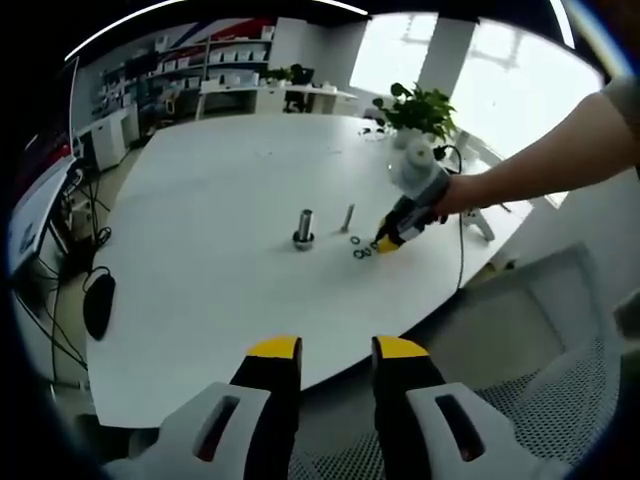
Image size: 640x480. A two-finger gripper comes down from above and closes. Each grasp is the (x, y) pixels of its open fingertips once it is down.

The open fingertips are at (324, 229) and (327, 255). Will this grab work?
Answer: No

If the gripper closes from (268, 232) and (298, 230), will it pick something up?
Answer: No

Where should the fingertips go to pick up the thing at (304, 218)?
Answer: [[290, 229], [319, 228]]

